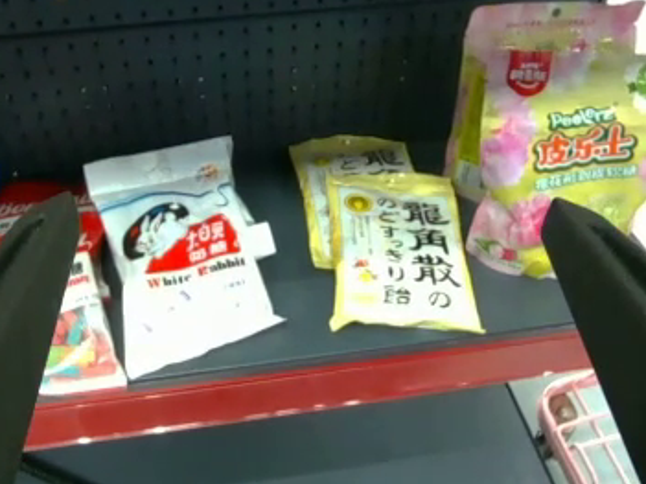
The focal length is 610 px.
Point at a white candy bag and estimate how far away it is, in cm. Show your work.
Pixel: (170, 207)
Endpoints: (118, 268), (250, 232)
Size in pixels = sqrt((250 - 118)**2 + (268 - 232)**2) = 137 px
Actual size ~ 12.0 cm
Depth = focal length * actual size / size in pixels = 610 * 12.0 / 137 = 53.4 cm
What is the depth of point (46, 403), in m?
0.48
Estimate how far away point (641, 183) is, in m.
0.51
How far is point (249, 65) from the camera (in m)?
0.61
